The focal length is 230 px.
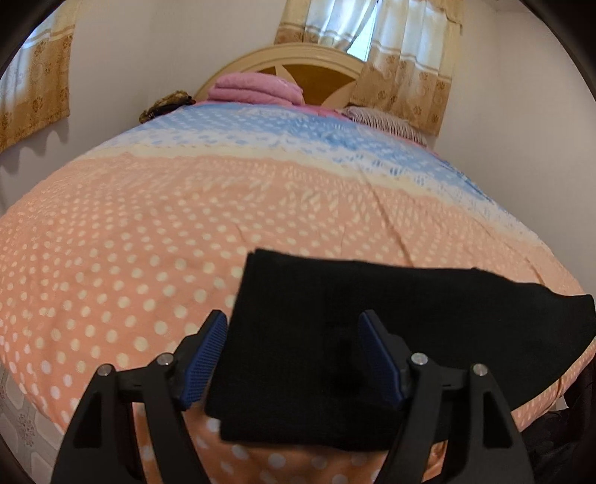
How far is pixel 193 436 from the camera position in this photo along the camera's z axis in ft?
0.28

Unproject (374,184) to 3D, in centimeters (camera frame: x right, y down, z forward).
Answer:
(15.7, -13.3, 39.2)

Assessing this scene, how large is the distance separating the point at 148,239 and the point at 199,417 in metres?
0.16

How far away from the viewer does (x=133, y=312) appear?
131 mm

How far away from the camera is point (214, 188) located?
278 mm

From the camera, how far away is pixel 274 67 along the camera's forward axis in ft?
4.21

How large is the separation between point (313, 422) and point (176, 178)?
12.82 inches

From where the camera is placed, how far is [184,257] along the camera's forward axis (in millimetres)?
178

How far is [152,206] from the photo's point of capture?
0.23 meters

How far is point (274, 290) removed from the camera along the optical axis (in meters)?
0.15

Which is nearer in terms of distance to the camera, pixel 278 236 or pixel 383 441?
pixel 383 441

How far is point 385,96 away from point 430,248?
5.664ft

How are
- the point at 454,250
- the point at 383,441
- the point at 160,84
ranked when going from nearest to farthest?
the point at 383,441 → the point at 454,250 → the point at 160,84

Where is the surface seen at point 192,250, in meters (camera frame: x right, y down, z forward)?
(-0.085, -0.004, 0.186)

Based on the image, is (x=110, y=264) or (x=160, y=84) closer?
(x=110, y=264)

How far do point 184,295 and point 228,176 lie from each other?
21.3 centimetres

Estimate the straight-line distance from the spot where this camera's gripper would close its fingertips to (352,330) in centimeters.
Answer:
4.2

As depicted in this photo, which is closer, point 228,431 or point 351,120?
point 228,431

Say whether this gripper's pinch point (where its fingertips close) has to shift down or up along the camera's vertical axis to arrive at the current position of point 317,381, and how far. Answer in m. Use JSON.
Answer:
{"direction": "down", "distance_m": 0.034}

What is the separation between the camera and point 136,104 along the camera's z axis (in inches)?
48.43

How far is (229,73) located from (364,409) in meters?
1.99

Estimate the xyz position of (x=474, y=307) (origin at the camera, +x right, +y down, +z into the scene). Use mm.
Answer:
(164, 46, 151)

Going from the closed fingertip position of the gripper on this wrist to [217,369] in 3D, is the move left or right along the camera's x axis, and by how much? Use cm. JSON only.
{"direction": "left", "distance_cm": 4.0}

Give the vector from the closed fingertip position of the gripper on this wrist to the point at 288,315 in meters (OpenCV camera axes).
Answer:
(-0.001, 0.002, 0.008)

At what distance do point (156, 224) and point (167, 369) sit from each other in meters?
0.18

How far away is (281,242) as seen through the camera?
0.22m

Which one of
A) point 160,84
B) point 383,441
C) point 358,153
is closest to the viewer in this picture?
point 383,441
